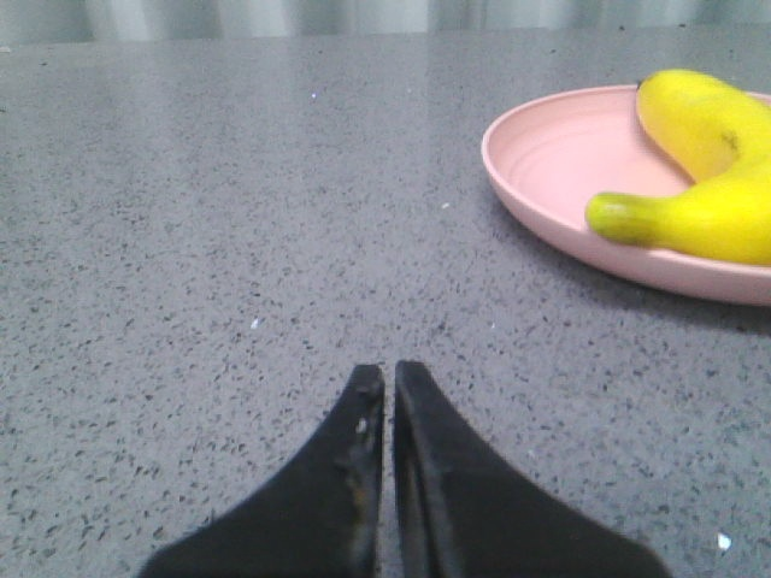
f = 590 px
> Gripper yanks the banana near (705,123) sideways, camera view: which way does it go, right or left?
left
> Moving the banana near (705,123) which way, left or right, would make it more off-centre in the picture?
right
